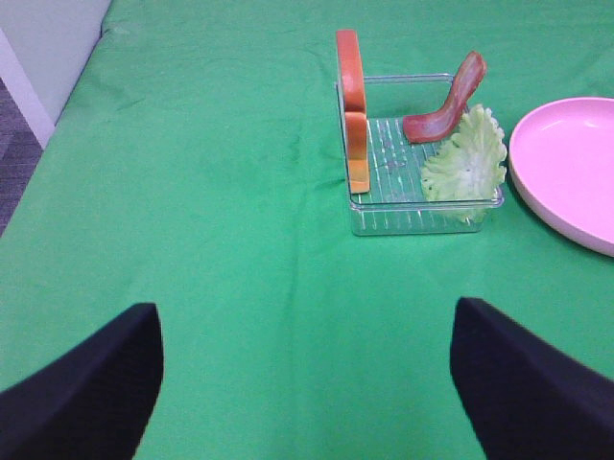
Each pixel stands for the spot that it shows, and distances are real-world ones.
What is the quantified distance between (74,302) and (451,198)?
1.160ft

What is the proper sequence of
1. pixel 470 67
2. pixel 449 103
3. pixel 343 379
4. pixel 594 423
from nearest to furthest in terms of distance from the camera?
pixel 594 423, pixel 343 379, pixel 470 67, pixel 449 103

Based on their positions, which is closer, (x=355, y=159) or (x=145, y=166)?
(x=355, y=159)

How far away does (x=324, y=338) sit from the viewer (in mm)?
378

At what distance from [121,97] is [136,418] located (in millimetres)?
549

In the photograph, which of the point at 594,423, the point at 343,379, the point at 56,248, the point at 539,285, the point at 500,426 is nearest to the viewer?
the point at 594,423

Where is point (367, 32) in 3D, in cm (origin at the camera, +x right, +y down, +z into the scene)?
(9.0, -25.3, 67.9)

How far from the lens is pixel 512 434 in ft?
0.302

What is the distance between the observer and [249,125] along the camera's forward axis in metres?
0.549

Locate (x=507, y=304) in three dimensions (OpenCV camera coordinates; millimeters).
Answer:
(168, 79, 396)

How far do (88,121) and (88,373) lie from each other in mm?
535

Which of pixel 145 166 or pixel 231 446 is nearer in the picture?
pixel 231 446

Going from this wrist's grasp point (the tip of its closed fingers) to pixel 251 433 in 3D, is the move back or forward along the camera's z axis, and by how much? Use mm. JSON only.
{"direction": "forward", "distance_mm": 212}

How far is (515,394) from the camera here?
0.090 meters

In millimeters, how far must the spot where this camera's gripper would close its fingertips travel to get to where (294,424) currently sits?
247

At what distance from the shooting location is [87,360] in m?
0.088

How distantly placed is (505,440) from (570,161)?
46.9 centimetres

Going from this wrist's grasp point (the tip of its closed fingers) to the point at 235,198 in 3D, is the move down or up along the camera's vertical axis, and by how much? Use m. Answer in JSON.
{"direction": "up", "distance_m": 0.042}

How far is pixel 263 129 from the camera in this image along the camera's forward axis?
0.543 meters

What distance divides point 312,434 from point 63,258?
26.8 centimetres

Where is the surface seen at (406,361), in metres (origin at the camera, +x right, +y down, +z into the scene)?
(0.078, 0.117, 0.365)

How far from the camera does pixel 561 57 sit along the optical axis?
63.0cm

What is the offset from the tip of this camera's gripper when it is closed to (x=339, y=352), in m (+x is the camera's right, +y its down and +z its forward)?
(0.027, 0.080, 0.249)

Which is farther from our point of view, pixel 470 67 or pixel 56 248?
pixel 470 67

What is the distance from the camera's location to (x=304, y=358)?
36.7 cm

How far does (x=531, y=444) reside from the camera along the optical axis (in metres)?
0.085

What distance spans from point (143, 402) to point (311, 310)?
0.292 metres
